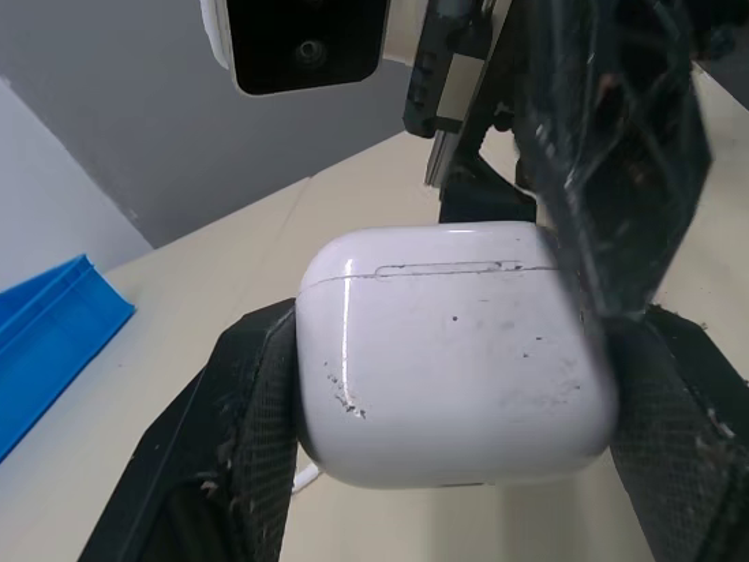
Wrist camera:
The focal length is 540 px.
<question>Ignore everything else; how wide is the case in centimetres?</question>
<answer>4.5 centimeters</answer>
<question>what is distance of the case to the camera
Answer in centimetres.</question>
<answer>7.7 centimeters</answer>
